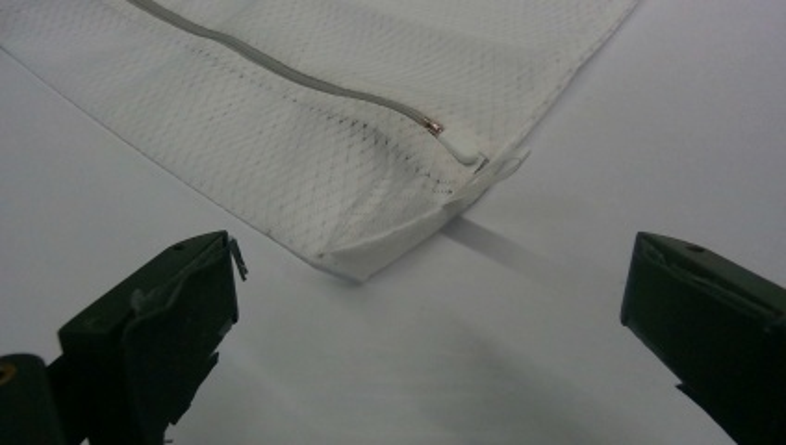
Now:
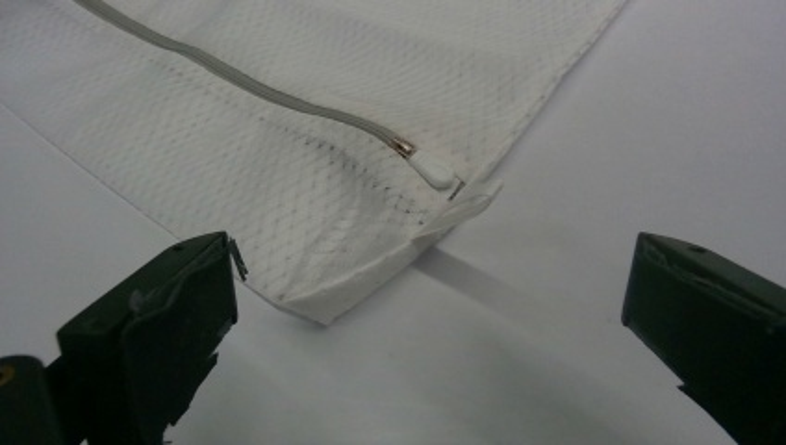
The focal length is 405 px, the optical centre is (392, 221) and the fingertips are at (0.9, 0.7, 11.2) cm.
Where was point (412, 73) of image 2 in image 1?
[437, 62]
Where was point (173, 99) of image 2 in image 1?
[209, 81]
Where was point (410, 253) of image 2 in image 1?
[441, 217]
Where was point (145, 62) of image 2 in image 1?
[181, 47]
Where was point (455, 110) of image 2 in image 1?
[478, 96]
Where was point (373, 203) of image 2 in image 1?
[406, 172]
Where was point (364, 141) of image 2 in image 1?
[395, 120]
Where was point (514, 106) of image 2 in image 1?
[532, 93]
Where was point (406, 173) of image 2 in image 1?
[436, 148]
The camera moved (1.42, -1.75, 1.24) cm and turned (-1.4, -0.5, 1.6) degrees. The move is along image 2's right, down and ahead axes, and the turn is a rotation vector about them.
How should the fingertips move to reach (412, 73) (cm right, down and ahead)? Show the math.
Match in image 1: (437, 62)
Lens distortion: small
Corrected for the turn = (437, 62) rotated by (1.4, 0.5, -1.6) degrees = (436, 49)
Parallax in x = 436 - 412 = 24 px
Pixels from centre = 436 - 392 = 44 px
Depth = (focal length × move right - pixels from centre × move ahead) / parallax = (405 × 1.42 - 44 × 1.24) / 24 = (575.1 - 54.56) / 24 = 520.54 / 24 = 21.7 cm
Right of the camera = (x - centre x) × depth / focal length = (412 - 392) × 21.7 / 405 = 1.1 cm
Down from the camera = (y - centre y) × depth / focal length = (73 - 221) × 21.7 / 405 = -7.9 cm
Offset = (right, down, depth) - fingertips = (1.1, -7.9, 21.7) - (0.9, 0.7, 11.2) = (0.2, -8.6, 10.5) cm
If I closed now, would that point be between the fingertips? no
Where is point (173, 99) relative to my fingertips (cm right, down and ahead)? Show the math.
Match in image 1: (209, 81)
Lens distortion: small
Corrected for the turn = (209, 81) rotated by (1.4, 0.5, -1.6) degrees = (208, 76)
Parallax in x = 208 - 173 = 35 px
Pixels from centre = 208 - 392 = -184 px
Depth = (focal length × move right - pixels from centre × move ahead) / parallax = (405 × 1.42 - (-184) × 1.24) / 35 = (575.1 - (-228.16)) / 35 = 803.26 / 35 = 23.0 cm
Right of the camera ≈ -12.6 cm
Down from the camera ≈ -7.0 cm
Offset = (right, down, depth) - fingertips = (-12.6, -7.0, 23.0) - (0.9, 0.7, 11.2) = (-13.5, -7.7, 11.8) cm
If I closed now, would that point be between the fingertips? no
